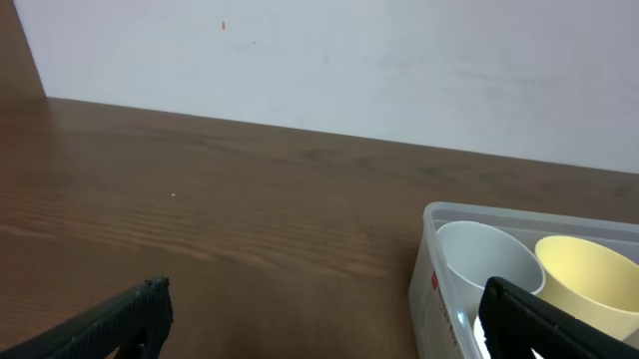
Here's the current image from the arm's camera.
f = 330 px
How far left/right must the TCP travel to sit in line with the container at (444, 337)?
Right 7.4 cm
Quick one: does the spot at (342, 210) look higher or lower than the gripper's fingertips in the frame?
Higher
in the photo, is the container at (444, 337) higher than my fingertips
No
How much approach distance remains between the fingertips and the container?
Around 6.0 cm
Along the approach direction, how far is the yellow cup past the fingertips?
Around 11.9 cm
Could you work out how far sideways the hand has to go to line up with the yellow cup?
Right 21.3 cm
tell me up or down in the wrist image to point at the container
Down
